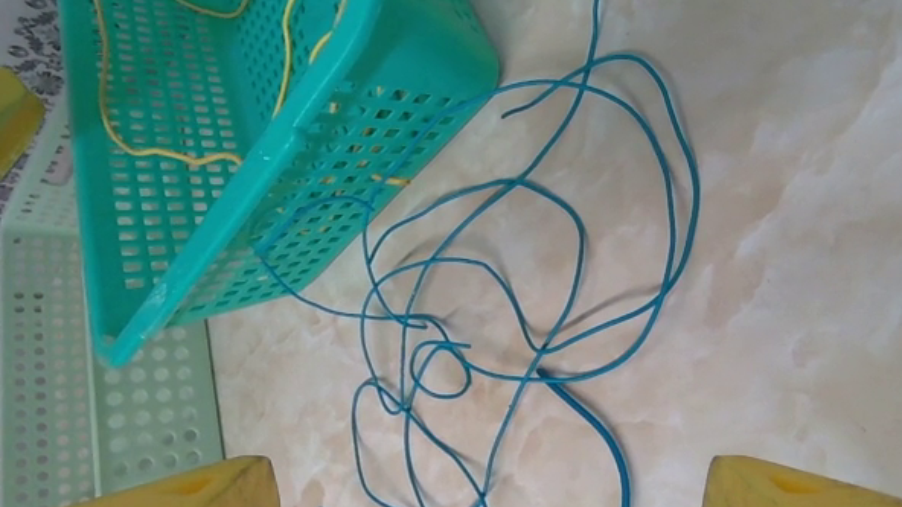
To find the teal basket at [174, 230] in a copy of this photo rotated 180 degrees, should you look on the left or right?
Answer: right
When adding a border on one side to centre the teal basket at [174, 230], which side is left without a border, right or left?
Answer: right
